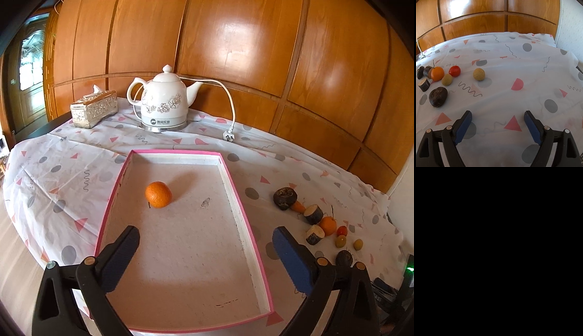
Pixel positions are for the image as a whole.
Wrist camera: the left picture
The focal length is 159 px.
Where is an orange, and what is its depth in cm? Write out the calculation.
Position in the image: (158, 194)
Opposite edges: (152, 182), (164, 206)
Apparent size = √((164 - 152)² + (206 - 182)²) = 27 px
True size ≈ 3.8 cm
Distance from the camera = focal length × true size / apparent size = 159 × 3.8 / 27 = 22.4 cm
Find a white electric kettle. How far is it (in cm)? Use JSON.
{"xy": [163, 103], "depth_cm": 38.0}
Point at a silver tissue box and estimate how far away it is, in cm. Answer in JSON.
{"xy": [93, 108], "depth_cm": 39.9}
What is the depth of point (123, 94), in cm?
57.5
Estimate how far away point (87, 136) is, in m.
0.376
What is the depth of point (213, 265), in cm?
17.6
